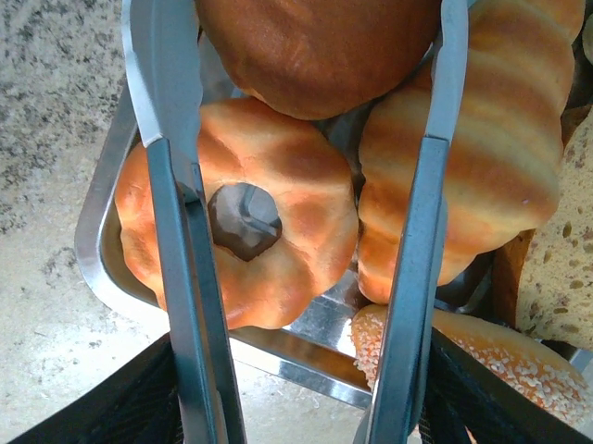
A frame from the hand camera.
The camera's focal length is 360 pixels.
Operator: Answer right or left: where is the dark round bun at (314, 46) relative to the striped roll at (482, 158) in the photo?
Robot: Left.
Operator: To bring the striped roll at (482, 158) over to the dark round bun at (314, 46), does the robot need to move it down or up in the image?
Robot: Up.
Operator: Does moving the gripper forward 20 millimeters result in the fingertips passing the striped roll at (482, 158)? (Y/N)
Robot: N.
